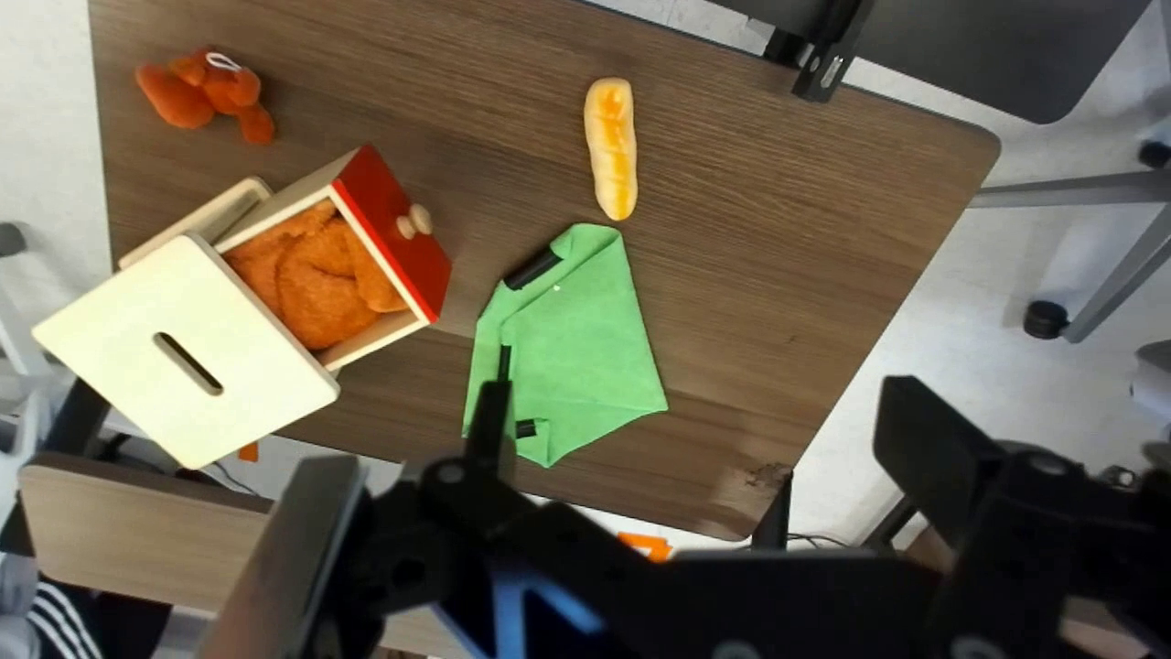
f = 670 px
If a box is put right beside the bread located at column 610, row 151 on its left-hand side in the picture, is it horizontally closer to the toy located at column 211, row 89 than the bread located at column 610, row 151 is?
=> yes
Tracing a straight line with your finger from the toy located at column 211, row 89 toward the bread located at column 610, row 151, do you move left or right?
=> right
